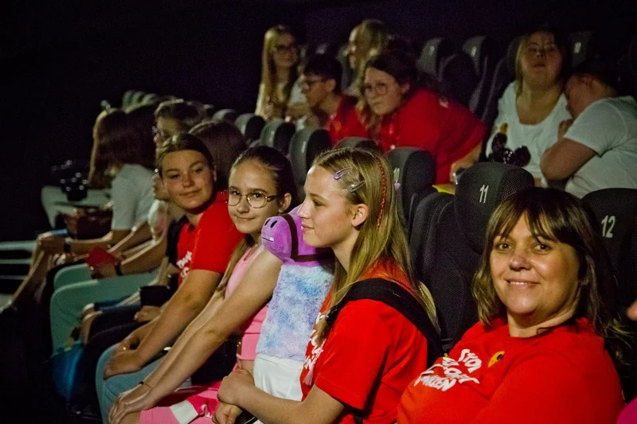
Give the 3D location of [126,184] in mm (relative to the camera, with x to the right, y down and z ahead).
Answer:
(-881, -124, 3488)

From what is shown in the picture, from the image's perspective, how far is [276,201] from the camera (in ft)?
6.90

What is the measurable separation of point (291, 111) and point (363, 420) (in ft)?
11.3

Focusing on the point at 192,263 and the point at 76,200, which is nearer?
the point at 192,263

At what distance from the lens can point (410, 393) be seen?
1.37m

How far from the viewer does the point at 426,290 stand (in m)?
1.60

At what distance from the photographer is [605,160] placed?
2672 mm

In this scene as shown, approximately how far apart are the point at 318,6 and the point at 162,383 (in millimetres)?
4582

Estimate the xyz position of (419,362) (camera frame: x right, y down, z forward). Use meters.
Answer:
(0.20, 0.30, 1.52)

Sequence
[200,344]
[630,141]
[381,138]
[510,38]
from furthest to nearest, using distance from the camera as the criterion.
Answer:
1. [510,38]
2. [381,138]
3. [630,141]
4. [200,344]

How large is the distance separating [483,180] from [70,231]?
2708 mm

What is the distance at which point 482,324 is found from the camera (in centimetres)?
145

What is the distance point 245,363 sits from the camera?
2.01 meters

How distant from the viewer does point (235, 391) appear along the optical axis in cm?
170

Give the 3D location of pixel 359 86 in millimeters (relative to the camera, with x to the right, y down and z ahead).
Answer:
(192, -590, 3566)

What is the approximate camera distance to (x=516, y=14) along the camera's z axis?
4461 millimetres

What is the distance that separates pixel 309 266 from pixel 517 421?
0.75 metres

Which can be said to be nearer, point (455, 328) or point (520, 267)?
point (520, 267)

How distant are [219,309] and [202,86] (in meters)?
5.17

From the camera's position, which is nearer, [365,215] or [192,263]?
[365,215]

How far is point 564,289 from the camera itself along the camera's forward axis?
1.27 m

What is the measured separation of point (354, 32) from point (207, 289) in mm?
2322

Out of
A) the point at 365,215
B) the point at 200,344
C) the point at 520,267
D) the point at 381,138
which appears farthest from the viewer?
the point at 381,138
